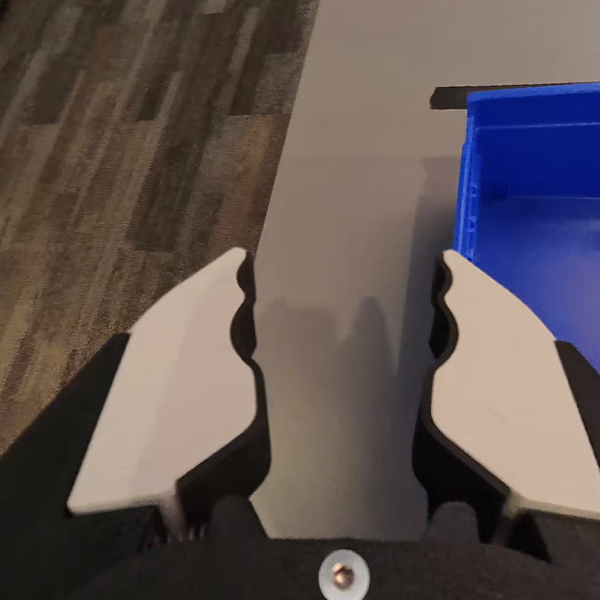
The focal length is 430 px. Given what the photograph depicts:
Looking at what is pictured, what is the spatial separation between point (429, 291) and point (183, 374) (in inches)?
10.27

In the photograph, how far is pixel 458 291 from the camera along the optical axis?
0.103 metres

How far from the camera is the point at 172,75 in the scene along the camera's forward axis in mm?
1609

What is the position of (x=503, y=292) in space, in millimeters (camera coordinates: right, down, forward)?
(52, -2, 101)

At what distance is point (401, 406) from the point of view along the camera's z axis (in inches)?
11.76

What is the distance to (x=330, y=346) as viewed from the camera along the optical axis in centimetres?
33.0

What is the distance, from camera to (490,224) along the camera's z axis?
31.1 centimetres

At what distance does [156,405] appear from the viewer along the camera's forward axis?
79mm

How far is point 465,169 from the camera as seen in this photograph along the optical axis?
223 millimetres

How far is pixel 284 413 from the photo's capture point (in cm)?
32.8

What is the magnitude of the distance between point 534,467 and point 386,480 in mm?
247

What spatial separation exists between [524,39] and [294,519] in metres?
0.435

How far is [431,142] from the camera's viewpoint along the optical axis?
0.350 m

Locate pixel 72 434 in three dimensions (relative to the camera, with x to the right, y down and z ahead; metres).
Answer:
(-0.036, 0.022, 0.075)

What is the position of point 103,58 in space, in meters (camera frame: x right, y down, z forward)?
(-0.779, -0.984, 1.788)
